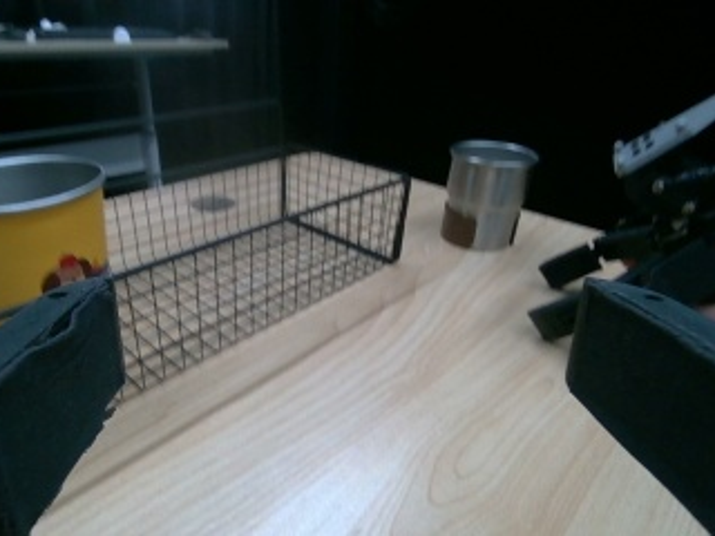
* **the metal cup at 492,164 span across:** 6.5 cm
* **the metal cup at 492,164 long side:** 10.6 cm
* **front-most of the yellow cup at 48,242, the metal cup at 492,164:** The yellow cup
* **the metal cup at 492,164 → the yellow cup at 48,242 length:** 34.6 cm
